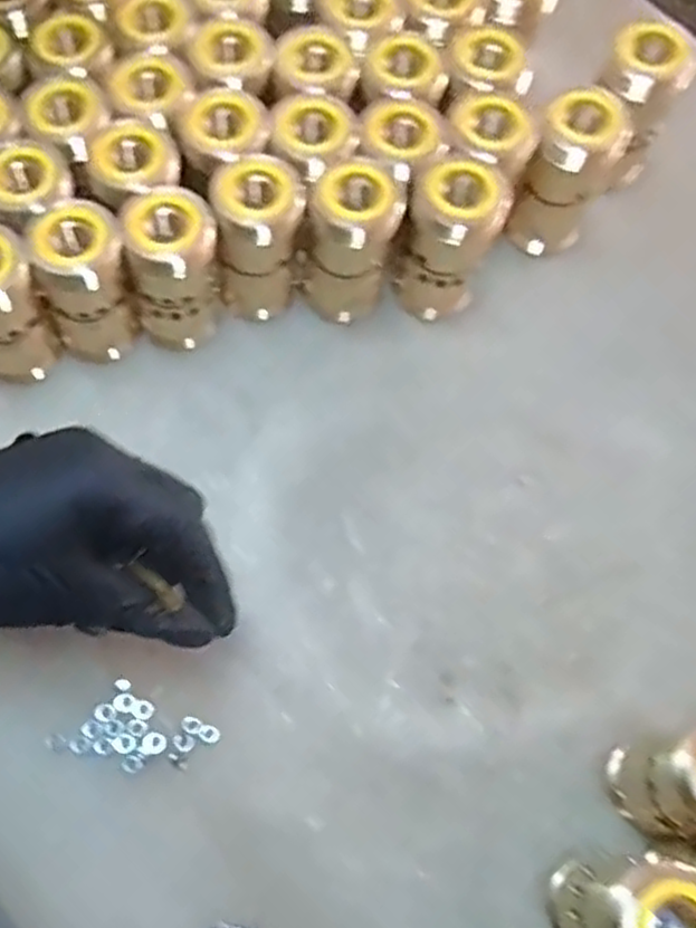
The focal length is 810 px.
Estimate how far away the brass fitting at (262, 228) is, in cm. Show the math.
Opposite edges: (249, 155), (276, 316)
Actual size ≈ 8.0 cm
Size in pixels = √((276 - 249)² + (316 - 155)²) = 163 px
Distance = focal length · actual size / size in pixels = 810 · 8.0 / 163 = 39.8 cm
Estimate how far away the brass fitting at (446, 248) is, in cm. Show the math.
Opposite edges: (477, 160), (414, 315)
Actual size ≈ 8.3 cm
Size in pixels = √((477 - 414)² + (315 - 160)²) = 167 px
Distance = focal length · actual size / size in pixels = 810 · 8.3 / 167 = 40.3 cm
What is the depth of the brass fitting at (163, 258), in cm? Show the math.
Opposite edges: (160, 186), (188, 350)
Actual size ≈ 8.1 cm
Size in pixels = √((188 - 160)² + (350 - 186)²) = 166 px
Distance = focal length · actual size / size in pixels = 810 · 8.1 / 166 = 39.5 cm
